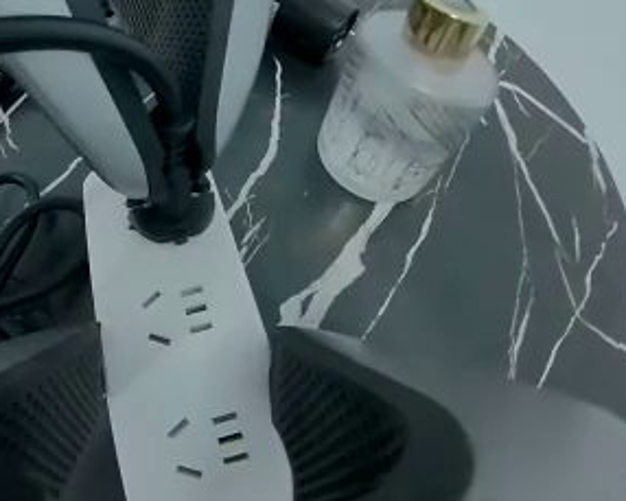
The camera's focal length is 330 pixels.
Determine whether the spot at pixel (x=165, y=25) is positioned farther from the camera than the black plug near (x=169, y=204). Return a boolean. false
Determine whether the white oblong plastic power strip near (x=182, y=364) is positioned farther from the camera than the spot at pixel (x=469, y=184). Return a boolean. false
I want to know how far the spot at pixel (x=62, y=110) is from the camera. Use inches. about 2.1 inches
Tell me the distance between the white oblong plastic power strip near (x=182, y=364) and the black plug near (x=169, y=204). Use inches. about 2.1 inches
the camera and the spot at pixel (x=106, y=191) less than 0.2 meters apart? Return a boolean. true
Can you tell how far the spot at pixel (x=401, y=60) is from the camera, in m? about 0.118 meters
